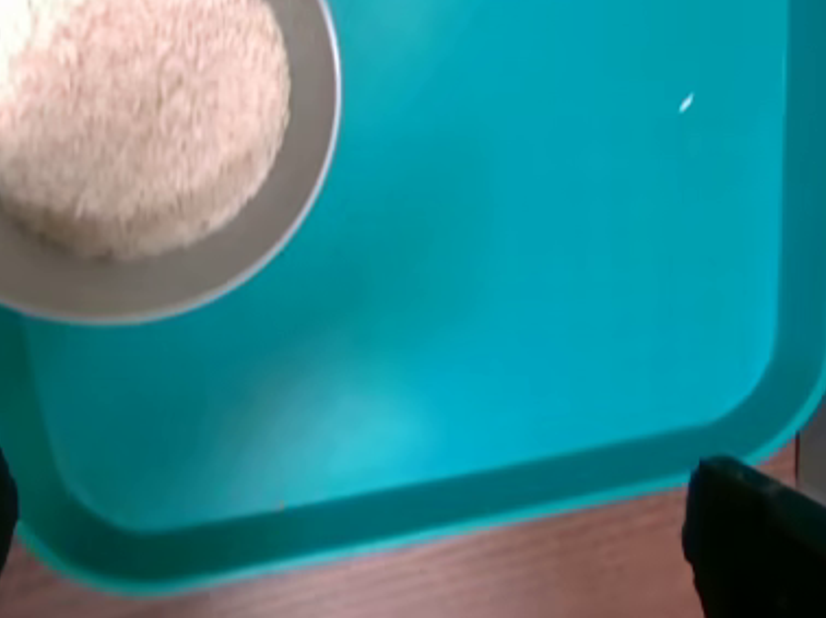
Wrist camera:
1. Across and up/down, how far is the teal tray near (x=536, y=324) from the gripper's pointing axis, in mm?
right 67, down 71
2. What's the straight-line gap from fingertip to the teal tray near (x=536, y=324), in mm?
176
